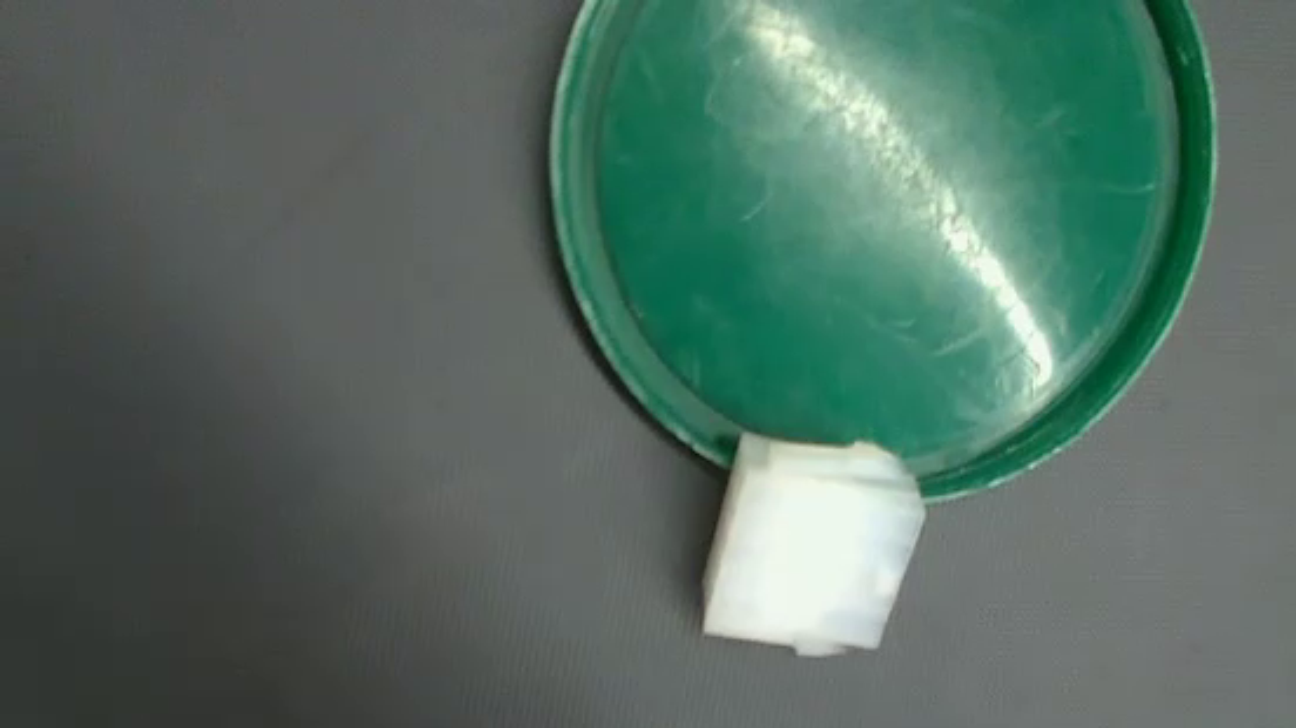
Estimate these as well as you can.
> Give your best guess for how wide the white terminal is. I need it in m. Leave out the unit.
0.026
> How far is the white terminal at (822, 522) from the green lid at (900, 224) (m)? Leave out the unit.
0.042
